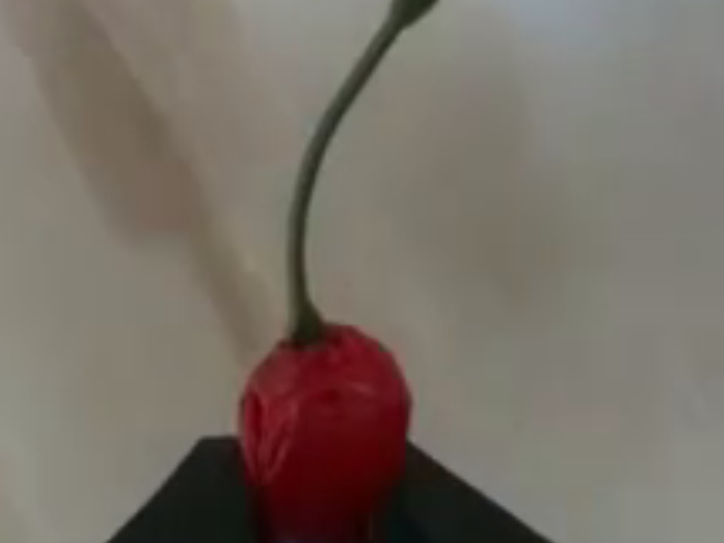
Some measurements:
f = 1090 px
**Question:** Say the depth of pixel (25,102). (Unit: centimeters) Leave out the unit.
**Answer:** 12.3

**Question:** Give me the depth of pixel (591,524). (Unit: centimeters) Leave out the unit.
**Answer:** 12.9

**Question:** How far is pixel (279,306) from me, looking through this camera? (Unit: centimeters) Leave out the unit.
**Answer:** 12.6

